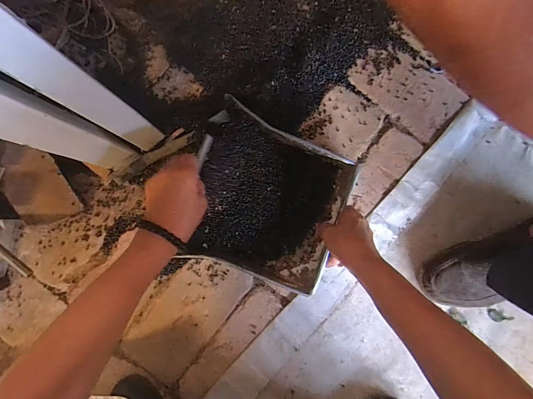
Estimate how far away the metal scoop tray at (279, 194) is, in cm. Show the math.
Edge pixels: (240, 101), (183, 257)
Real size ~ 26.0 cm
Size in pixels = sqrt((240 - 183)**2 + (257 - 101)**2) = 166 px
Focal length ~ 310 px
Depth = focal length * real size / size in pixels = 310 * 26.0 / 166 = 48.6 cm
